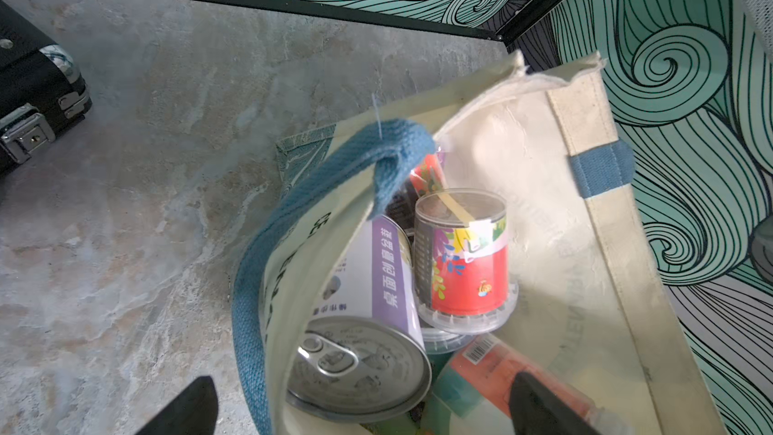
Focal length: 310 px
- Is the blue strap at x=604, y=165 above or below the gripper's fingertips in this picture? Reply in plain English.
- The blue strap at x=604, y=165 appears above the gripper's fingertips in the picture.
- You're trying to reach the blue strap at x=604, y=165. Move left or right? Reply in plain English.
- Relative to the gripper, the blue strap at x=604, y=165 is on the right.
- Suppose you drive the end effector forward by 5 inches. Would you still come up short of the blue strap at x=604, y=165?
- Yes
